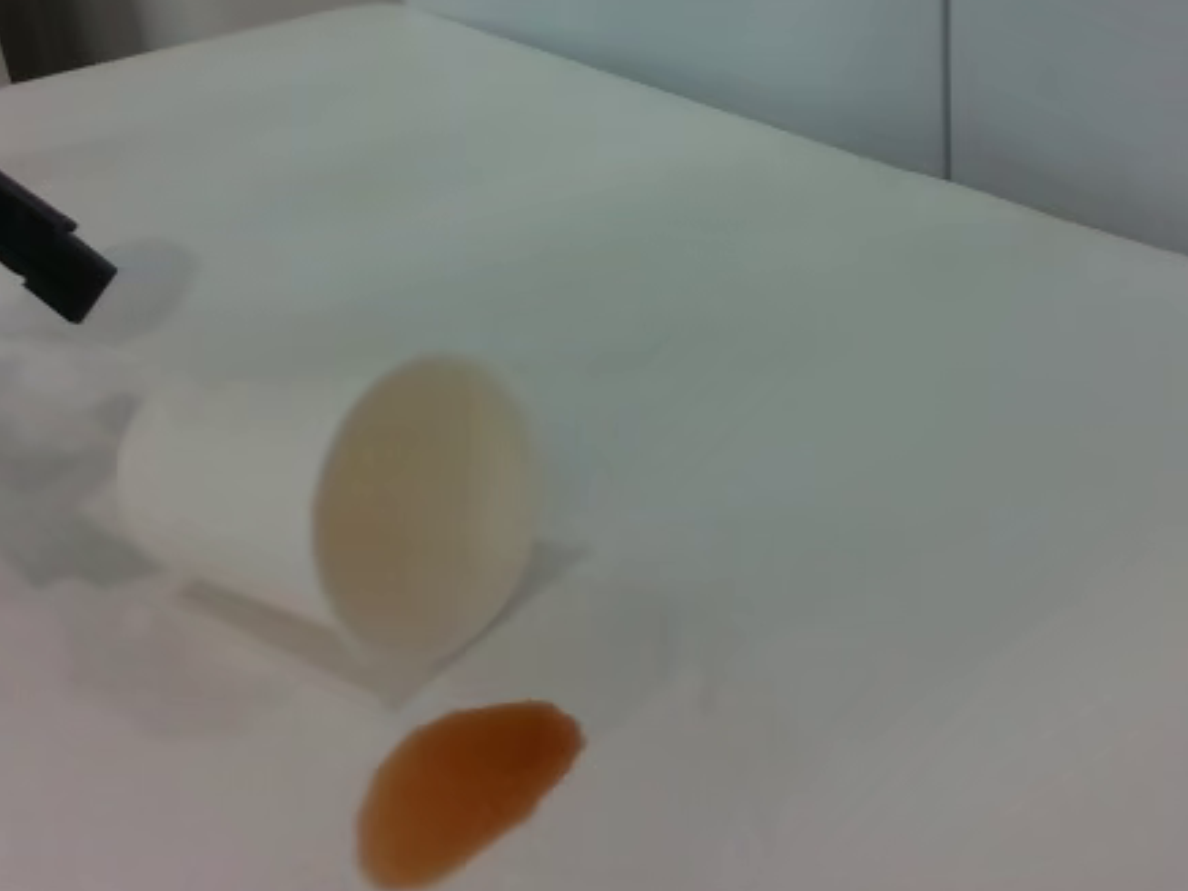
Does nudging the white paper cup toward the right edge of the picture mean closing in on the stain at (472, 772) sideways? yes
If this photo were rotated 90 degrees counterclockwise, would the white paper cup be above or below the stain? below
